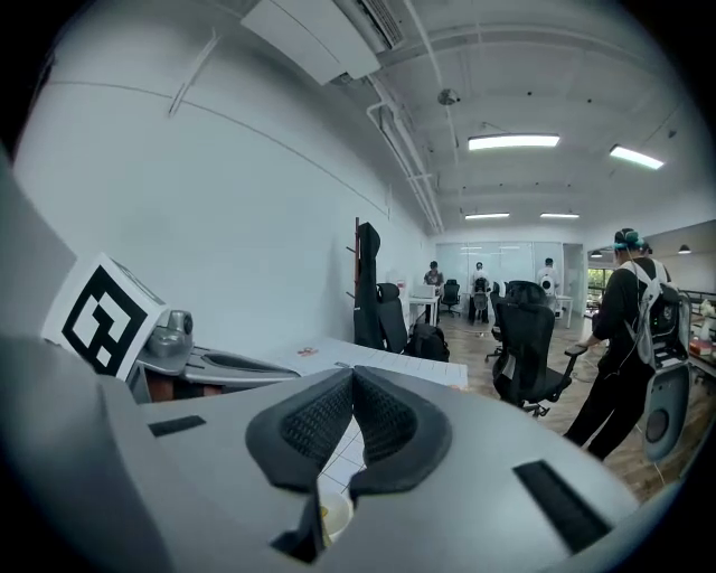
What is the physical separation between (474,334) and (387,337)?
297.6cm

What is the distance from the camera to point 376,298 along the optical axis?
1374 mm

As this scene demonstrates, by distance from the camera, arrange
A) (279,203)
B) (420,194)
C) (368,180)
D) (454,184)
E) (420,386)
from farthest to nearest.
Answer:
(454,184) → (420,194) → (368,180) → (279,203) → (420,386)

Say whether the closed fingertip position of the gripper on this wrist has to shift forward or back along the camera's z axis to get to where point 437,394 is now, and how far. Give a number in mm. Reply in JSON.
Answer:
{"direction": "back", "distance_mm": 44}

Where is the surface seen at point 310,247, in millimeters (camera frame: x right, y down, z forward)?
(-341, -261, 1231)

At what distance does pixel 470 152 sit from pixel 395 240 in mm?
2627

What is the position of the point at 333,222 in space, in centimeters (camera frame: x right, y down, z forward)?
(-19.6, -54.2, 145.6)

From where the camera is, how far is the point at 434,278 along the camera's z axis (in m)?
3.855

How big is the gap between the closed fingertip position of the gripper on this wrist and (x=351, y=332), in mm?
1642

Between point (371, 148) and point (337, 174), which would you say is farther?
point (371, 148)

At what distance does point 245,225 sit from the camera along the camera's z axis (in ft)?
2.696

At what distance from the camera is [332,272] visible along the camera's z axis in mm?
1446

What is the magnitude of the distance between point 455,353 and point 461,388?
7.538ft

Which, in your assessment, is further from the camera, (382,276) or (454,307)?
(454,307)

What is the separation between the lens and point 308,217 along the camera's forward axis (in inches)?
47.46

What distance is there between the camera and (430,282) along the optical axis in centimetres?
389.5

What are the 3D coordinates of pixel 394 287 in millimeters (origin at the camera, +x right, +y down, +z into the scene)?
(378, 44, 1631)

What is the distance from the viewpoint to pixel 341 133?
1.494 m

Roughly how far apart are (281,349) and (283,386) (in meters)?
1.083

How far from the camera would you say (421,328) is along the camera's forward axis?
116.2cm

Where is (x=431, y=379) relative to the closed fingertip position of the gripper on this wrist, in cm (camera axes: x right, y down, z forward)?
(35.1, 39.2, 56.5)

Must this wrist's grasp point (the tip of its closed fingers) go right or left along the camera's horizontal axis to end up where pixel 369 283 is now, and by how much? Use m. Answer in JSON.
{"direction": "right", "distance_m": 0.120}

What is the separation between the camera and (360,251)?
1.410 m

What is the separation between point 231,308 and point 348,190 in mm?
1516

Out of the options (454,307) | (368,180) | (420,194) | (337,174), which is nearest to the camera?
(337,174)

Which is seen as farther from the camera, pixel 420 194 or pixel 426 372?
pixel 420 194

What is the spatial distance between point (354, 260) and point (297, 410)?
5.532ft
